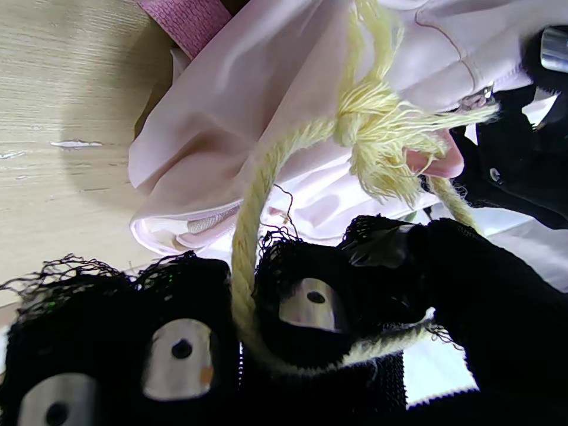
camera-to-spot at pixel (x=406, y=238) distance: 0.089m
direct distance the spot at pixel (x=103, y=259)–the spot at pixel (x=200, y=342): 0.408m
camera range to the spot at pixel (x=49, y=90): 0.138m
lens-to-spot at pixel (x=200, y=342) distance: 0.060m
